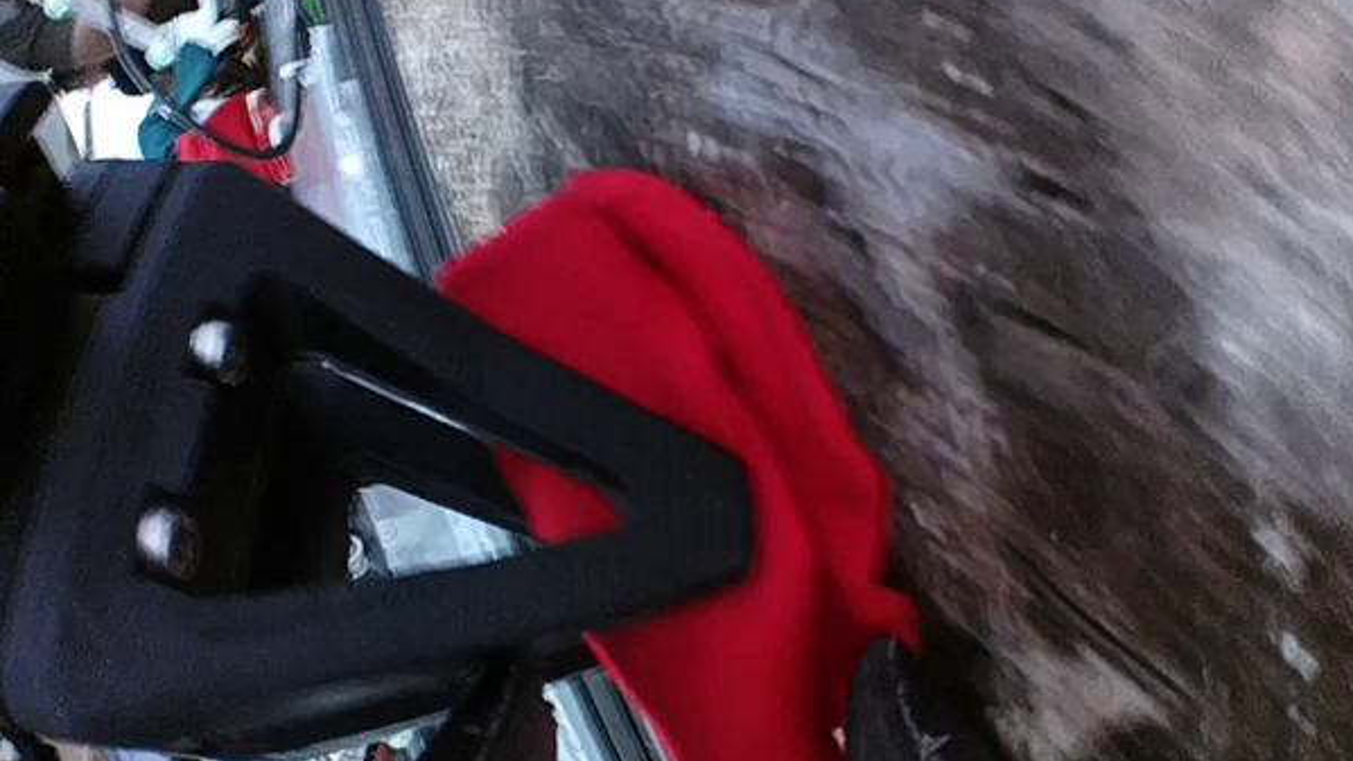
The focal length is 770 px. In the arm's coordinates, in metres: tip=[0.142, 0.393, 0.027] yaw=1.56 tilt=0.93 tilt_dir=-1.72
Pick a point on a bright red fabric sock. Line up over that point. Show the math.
Bright red fabric sock: at (620, 281)
Where the gripper would land: (783, 642)
Gap right in the picture ≈ -0.034 m
Gap up in the picture ≈ 0.034 m
Picture right, in the arm's axes = (cos(yaw), sin(yaw)) = (cos(1.56), sin(1.56)) = (0.011, 1.000)
Picture up, in the arm's axes = (-sin(yaw), cos(yaw)) = (-1.000, 0.011)
Move = gap right · picture right + gap up · picture up = -0.034 · (0.011, 1.000) + 0.034 · (-1.000, 0.011) = (-0.034, -0.034) m
Target = tip + move = (0.142, 0.393) + (-0.034, -0.034) = (0.108, 0.359) m
Distance to move = √((-0.034)² + (-0.034)²) = 0.048 m
Lined up before moving (within 0.02 m)? 0.048 ≥ 0.02, so no
